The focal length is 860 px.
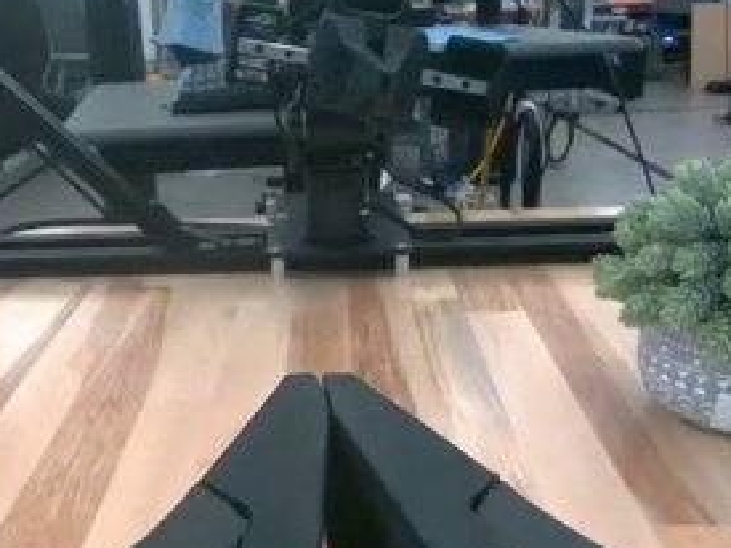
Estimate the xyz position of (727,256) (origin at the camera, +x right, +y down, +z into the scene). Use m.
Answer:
(0.177, -0.009, 0.461)

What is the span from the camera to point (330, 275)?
2.435 feet

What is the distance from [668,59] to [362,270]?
15.057 ft

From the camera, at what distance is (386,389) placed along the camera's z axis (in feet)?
1.80

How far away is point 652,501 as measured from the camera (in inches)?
17.47

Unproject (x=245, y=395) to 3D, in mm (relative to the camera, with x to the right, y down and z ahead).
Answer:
(-77, 76, 542)

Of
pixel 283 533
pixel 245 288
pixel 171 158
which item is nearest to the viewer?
pixel 283 533

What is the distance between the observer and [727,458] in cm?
47.9

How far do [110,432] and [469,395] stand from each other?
0.22 m

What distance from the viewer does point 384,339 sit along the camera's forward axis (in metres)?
0.62

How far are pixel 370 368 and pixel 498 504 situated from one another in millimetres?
505

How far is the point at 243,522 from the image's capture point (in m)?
0.07

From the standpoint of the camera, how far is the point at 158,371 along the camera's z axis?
57.0cm

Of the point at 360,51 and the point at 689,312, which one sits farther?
the point at 360,51

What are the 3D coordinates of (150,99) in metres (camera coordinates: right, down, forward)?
(-0.347, -0.280, 1.354)

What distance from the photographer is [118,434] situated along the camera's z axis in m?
0.49

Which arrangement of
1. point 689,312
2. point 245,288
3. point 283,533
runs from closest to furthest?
point 283,533 < point 689,312 < point 245,288

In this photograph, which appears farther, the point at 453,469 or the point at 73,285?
the point at 73,285

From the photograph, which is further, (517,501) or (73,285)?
(73,285)

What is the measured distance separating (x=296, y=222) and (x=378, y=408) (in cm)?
72.5

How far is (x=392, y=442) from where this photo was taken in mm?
85

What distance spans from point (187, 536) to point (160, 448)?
43.4 cm

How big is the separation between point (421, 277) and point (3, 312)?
1.134 feet
